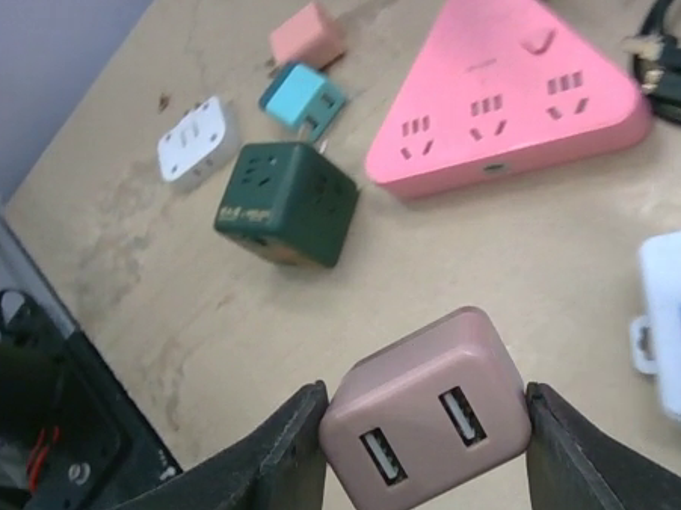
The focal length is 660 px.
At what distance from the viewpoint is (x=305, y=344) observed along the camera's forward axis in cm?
38.8

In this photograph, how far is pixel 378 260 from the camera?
1.247 feet

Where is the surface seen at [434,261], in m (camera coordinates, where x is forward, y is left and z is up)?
(0.357, -0.052, -0.004)

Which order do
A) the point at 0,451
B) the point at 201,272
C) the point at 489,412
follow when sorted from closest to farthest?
the point at 489,412 < the point at 201,272 < the point at 0,451

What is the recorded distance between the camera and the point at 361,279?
38.2 cm

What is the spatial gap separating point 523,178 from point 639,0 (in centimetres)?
11.8

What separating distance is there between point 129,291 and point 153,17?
0.298m

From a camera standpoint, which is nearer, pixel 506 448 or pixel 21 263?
pixel 506 448

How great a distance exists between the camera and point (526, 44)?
32.6 cm

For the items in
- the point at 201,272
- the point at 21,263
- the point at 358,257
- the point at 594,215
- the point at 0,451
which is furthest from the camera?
the point at 21,263

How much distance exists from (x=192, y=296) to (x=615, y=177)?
0.951 ft

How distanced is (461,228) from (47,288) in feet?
1.247

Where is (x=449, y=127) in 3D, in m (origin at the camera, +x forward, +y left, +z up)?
(0.344, -0.058, 0.067)

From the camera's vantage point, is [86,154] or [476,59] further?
[86,154]

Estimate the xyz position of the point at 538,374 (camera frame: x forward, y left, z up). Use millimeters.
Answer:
(296, -92, -56)

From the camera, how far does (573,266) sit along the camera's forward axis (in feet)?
1.005

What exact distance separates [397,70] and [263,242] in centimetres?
15.1

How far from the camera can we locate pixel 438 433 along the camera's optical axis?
0.409 ft

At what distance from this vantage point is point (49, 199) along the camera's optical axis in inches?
25.26

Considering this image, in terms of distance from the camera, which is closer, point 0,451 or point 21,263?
point 0,451

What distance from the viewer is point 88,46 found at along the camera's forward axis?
0.689 metres

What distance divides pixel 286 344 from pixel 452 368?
0.927 ft

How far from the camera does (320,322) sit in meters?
0.388
